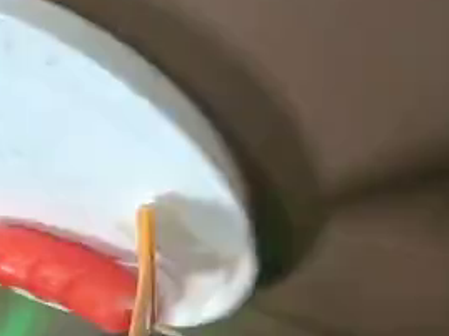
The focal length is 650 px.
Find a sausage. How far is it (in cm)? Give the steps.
Pixel: (42, 268)
Opposite edges: (35, 300), (59, 236)
Apparent span = sqrt((59 - 35)**2 + (300 - 236)**2) = 68 px
Physical span ~ 2.9 cm
Depth = focal length * physical span / apparent span = 650 * 2.9 / 68 = 27.7 cm
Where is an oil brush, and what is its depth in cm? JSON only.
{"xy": [139, 296], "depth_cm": 16.8}
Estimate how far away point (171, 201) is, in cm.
22.6
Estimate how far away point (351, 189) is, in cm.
19.6
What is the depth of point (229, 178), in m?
0.188
